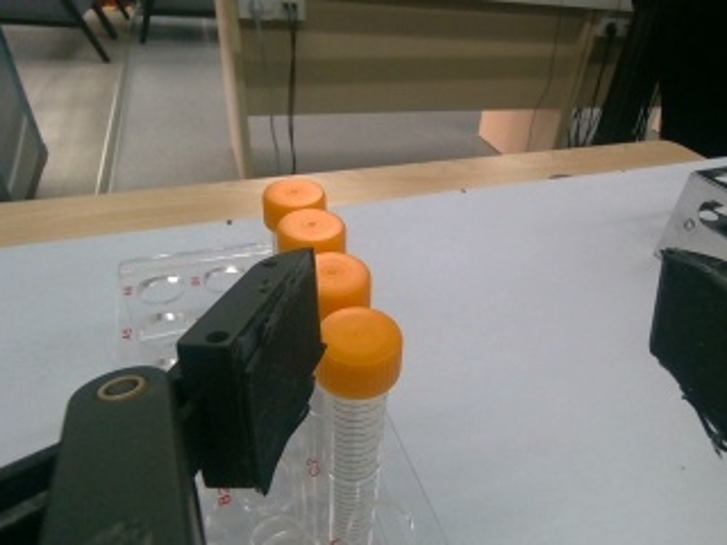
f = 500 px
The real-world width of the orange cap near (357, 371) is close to 1.7 cm.
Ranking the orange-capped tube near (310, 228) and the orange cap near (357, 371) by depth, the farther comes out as the orange-capped tube.
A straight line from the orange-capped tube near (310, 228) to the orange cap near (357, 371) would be 5.6 cm long.
